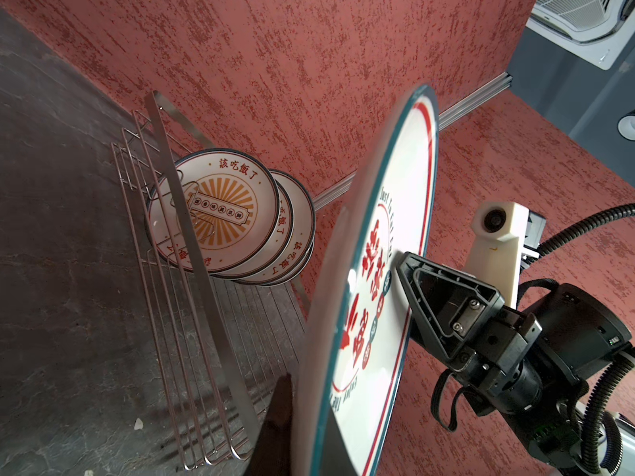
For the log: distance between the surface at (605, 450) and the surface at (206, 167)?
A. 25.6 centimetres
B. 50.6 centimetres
B

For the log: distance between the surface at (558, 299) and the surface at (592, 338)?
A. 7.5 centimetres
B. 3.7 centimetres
B

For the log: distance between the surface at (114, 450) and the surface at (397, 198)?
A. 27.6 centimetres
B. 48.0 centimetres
A

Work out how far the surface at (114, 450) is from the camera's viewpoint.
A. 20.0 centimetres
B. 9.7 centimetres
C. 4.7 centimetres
A

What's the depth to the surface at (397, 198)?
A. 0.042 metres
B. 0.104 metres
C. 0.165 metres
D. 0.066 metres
C

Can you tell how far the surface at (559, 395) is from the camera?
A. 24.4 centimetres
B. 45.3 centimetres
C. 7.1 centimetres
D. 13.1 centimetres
A

